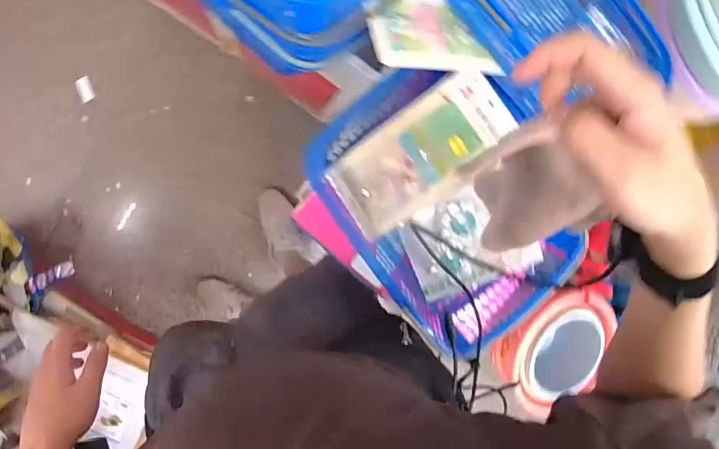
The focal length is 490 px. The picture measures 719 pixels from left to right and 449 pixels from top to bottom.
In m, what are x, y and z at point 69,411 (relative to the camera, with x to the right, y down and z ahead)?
(-0.256, 0.182, 0.372)

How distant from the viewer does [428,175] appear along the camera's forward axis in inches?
23.85

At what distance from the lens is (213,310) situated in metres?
1.46

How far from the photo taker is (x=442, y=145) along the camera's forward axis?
0.60 meters

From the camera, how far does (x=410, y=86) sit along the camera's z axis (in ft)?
2.20

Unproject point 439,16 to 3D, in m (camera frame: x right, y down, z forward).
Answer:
(0.109, -0.255, 0.571)

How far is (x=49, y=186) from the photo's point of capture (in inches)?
53.97

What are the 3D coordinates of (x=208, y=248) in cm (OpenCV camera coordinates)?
(-46.2, 7.8, 146.2)

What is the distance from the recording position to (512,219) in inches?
15.08

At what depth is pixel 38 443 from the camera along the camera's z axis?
1.123ft

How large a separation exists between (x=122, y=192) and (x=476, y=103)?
1.21 metres

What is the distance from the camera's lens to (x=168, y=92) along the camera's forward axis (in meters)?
1.40

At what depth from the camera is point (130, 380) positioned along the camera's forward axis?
1.18 m
